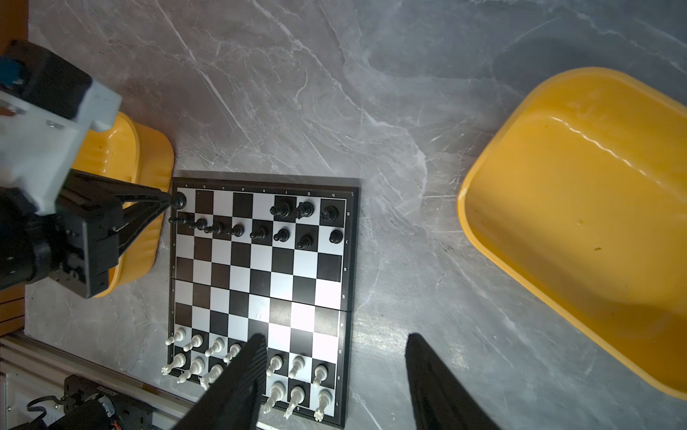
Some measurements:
When point (222,37) and point (538,44) are compared by distance to the camera, the closer is point (538,44).
When point (511,209) and point (281,337) are compared by distance to the camera, the closer is point (511,209).
When point (592,301) and point (248,104) are compared by distance to the camera, the closer is point (592,301).
